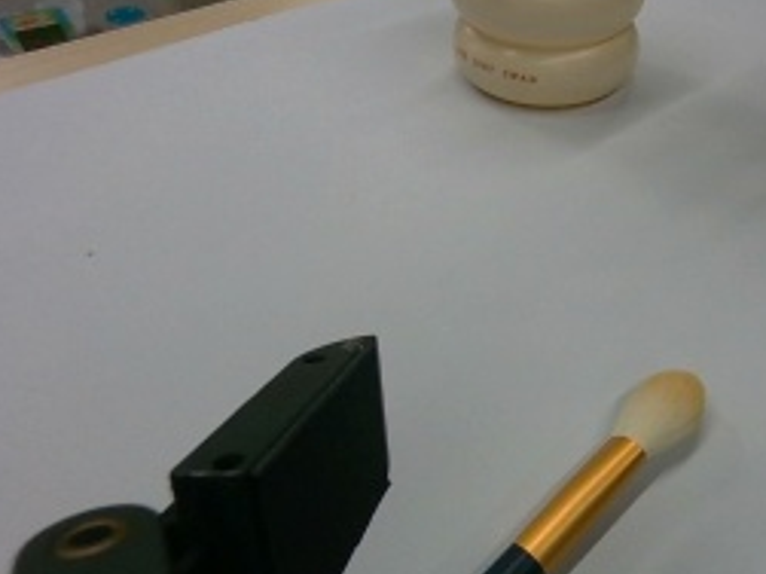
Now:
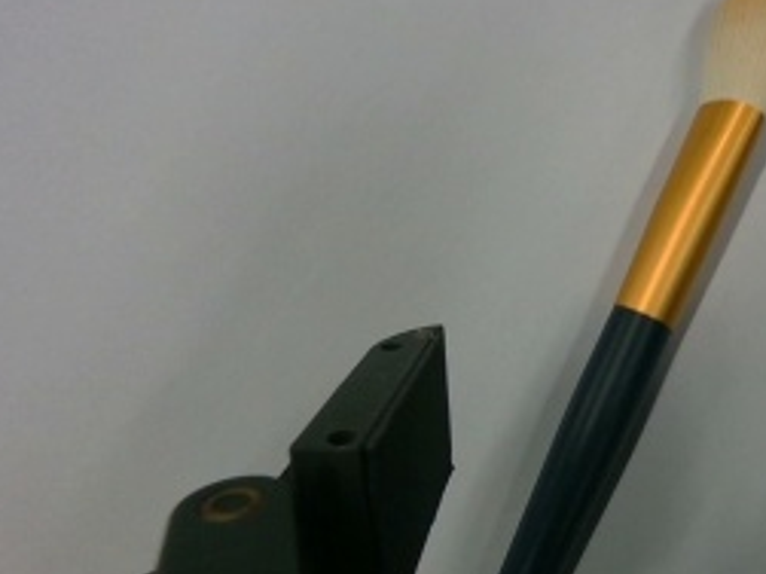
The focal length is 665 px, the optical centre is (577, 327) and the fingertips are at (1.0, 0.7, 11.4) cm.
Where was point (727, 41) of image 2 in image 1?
[634, 404]
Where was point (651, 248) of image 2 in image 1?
[547, 516]
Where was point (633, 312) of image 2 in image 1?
[522, 550]
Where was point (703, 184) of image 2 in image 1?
[593, 484]
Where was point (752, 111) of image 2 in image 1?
[638, 447]
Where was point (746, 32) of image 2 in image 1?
[646, 401]
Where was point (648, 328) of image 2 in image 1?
[528, 565]
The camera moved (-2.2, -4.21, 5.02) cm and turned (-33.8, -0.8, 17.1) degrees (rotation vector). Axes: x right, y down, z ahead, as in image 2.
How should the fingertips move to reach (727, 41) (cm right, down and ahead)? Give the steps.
Match in image 1: (634, 404)
Lens distortion: small
Corrected for the turn = (634, 404) rotated by (33.8, 0.8, -17.1) degrees = (609, -34)
Disparity in x = 609 - 727 = -118 px
Pixels from centre = 609 - 577 = 32 px
Depth = (focal length * move right - pixels from centre * move ahead) / disparity = (665 * (-2.2) - 32 * 5.02) / (-118) = (-1463 - 160.64) / (-118) = -1623.64 / (-118) = 13.8 cm
Right of the camera = (x - centre x) * depth / focal length = (727 - 577) * 13.8 / 665 = 3.1 cm
Down from the camera = (y - centre y) * depth / focal length = (41 - 327) * 13.8 / 665 = -5.9 cm
From the fingertips = (right, down, depth) - fingertips = (3.1, -5.9, 13.8) - (1.0, 0.7, 11.4) = (2.1, -6.6, 2.4) cm
Between the fingers? no
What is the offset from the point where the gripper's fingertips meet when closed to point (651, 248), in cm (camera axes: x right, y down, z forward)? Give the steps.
Match in image 1: (547, 516)
Lens distortion: small
Corrected for the turn = (547, 516) rotated by (33.8, 0.8, -17.1) degrees = (553, 117)
Disparity in y = 117 - 248 = -131 px
Pixels from centre = 117 - 327 = -210 px
Depth = (focal length * move down - pixels from centre * move ahead) / disparity = (665 * (-4.21) - (-210) * 5.02) / (-131) = (-2799.65 - (-1054.2)) / (-131) = -1745.45 / (-131) = 13.3 cm
Right of the camera = (x - centre x) * depth / focal length = (651 - 577) * 13.3 / 665 = 1.5 cm
Down from the camera = (y - centre y) * depth / focal length = (248 - 327) * 13.3 / 665 = -1.6 cm
From the fingertips = (right, down, depth) - fingertips = (1.5, -1.6, 13.3) - (1.0, 0.7, 11.4) = (0.5, -2.3, 1.9) cm
Between the fingers? no
